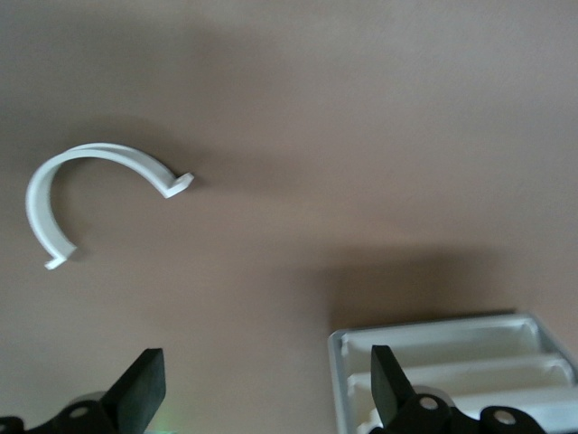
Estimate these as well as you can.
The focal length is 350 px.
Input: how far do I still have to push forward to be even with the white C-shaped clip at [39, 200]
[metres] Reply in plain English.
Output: The along-axis distance from the fingertips to the white C-shaped clip at [39, 200] works out to 0.207 metres.
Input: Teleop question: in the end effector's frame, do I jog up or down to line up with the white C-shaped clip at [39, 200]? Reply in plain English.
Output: In the end effector's frame, the vertical direction toward the white C-shaped clip at [39, 200] is up.
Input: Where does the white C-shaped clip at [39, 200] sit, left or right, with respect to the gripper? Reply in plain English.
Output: Measured against the claw, the white C-shaped clip at [39, 200] lies left.
